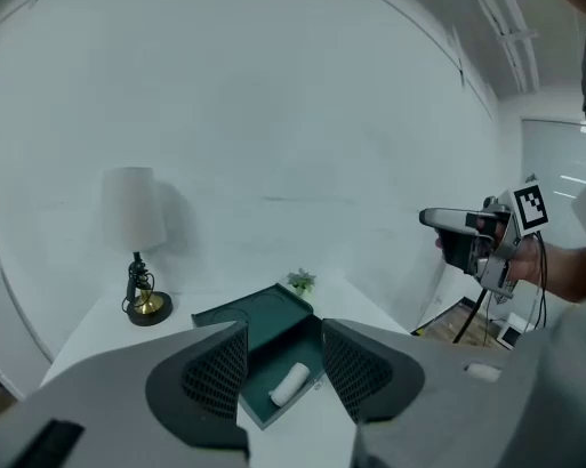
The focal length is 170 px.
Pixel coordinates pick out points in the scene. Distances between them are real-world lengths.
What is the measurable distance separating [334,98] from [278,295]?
2.076ft

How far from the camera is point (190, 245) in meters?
0.460

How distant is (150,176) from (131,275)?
254mm

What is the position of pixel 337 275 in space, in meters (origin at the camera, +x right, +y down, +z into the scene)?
(0.180, 0.169, 0.677)

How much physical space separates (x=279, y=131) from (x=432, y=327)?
211.2cm

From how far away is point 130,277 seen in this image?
1.081ft

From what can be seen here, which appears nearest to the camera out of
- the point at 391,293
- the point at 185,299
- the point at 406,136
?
the point at 185,299

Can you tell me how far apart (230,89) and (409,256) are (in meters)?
1.054

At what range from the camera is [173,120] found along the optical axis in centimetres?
34.9

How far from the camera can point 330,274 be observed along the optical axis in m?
0.663

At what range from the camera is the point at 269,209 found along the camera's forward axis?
0.509 metres

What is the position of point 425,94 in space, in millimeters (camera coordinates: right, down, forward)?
(666, -693, 589)

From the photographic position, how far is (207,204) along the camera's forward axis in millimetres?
446

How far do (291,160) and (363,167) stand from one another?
27.6 centimetres

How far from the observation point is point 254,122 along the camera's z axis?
0.422m

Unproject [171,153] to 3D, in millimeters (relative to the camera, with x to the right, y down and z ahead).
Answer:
(-321, -214, 375)

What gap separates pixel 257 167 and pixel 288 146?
111 mm

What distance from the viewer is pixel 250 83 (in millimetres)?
383

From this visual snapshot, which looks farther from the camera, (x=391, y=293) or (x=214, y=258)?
(x=391, y=293)

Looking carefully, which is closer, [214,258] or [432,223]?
[432,223]

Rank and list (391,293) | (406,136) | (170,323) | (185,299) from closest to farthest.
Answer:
(170,323), (185,299), (406,136), (391,293)

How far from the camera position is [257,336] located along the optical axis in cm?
31.0

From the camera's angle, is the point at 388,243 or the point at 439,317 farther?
the point at 439,317
